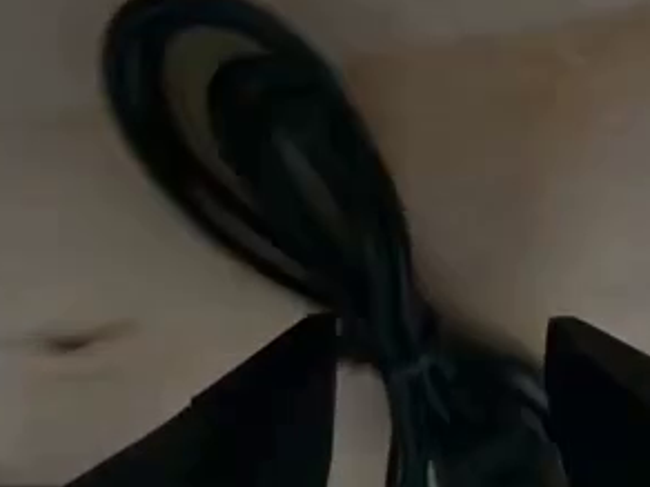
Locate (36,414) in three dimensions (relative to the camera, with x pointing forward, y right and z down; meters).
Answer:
(0.163, -0.062, 0.037)

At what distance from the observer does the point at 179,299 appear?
137 millimetres

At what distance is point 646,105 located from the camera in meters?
0.11

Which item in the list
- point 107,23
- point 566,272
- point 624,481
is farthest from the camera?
point 566,272

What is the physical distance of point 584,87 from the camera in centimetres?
10.6

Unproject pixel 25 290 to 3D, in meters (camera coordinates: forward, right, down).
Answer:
(0.136, -0.054, 0.008)

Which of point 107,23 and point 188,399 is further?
point 188,399

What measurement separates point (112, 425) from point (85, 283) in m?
0.04

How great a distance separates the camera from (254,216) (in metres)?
0.12

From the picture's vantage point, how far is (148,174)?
0.11 metres

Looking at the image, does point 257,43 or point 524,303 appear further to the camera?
point 524,303

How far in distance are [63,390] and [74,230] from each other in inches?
1.84

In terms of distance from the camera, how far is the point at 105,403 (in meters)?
0.16

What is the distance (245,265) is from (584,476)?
0.219ft

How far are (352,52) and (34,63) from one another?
4.5cm

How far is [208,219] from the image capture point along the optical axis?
0.393ft

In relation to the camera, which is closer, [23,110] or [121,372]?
[23,110]

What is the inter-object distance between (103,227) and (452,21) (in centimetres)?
6.8

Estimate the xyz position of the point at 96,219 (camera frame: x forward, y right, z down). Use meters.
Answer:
(0.124, -0.038, -0.004)

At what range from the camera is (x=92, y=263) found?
0.432ft

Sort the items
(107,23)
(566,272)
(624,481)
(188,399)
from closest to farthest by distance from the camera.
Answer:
(624,481) < (107,23) < (566,272) < (188,399)

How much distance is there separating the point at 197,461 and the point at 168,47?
62 millimetres

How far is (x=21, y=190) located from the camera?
121mm
